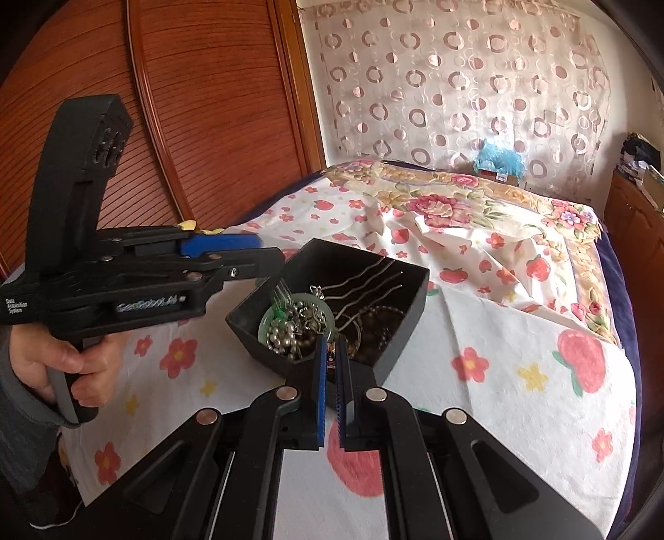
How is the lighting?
Bright indoor light, darker at the edges
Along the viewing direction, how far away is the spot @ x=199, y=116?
Its depth is about 27.6 inches.
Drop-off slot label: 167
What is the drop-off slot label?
The drop-off slot label is 167.
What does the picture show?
Two hand-held grippers are around an open black box of jewelry-like items on a bed with a floral and fruit-patterned cover.
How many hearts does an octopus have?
An octopus has three hearts.
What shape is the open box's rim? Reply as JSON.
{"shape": "rectangular"}
